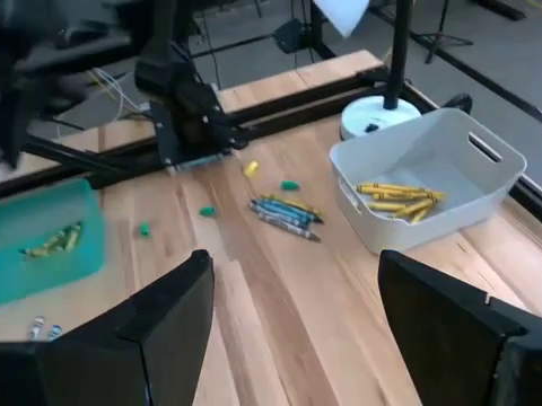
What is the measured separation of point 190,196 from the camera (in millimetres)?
549

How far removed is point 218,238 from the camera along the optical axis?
1.607 feet

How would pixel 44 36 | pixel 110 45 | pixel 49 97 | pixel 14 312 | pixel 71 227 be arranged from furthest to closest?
pixel 110 45 → pixel 71 227 → pixel 14 312 → pixel 49 97 → pixel 44 36

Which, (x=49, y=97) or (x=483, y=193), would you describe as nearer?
(x=49, y=97)

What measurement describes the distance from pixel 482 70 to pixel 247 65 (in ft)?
4.856

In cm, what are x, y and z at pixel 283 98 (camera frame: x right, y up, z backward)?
(2.4, 19.0, -66.5)

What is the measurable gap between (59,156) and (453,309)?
581mm

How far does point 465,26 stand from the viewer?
2570 millimetres

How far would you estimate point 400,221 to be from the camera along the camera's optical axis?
385 millimetres

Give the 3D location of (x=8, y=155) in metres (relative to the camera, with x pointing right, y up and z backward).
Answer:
(-0.216, 0.039, -0.296)

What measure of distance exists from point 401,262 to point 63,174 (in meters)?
0.631

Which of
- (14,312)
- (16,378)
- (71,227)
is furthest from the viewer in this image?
(71,227)

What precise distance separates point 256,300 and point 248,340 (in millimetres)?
46

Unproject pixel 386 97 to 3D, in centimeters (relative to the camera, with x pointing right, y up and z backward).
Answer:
(18.3, 16.7, -58.0)

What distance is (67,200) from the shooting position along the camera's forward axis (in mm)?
516

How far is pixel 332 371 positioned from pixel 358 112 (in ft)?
1.306

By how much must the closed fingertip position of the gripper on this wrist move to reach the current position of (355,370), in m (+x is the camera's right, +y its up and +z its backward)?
(0.073, -0.146, -0.250)

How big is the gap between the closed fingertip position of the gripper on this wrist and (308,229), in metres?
0.374

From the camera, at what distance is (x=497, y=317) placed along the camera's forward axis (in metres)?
0.066

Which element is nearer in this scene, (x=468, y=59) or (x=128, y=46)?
(x=128, y=46)

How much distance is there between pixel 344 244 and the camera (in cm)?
46.1

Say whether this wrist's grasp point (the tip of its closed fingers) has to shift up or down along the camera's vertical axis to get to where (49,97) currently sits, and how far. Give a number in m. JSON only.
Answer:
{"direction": "up", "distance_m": 0.117}

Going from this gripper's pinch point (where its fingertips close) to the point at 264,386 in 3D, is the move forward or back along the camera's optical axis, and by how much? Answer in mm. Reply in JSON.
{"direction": "forward", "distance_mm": 250}

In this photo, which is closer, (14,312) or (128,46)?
(14,312)

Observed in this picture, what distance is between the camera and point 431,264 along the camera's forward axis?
0.427 meters

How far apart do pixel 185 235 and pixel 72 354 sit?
472mm

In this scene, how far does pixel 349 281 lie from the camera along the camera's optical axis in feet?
1.395
